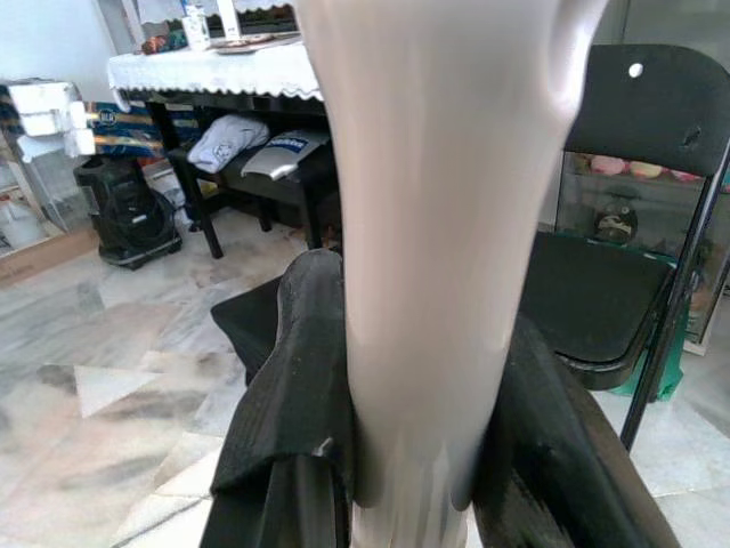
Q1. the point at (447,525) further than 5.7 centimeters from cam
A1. Yep.

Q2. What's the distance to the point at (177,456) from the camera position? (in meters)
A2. Roughly 1.042 meters.

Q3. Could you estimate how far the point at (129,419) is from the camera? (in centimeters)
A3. Close to 114.8 centimeters.

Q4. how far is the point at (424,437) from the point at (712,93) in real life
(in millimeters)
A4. About 860 millimeters.

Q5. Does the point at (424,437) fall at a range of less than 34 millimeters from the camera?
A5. Nope.

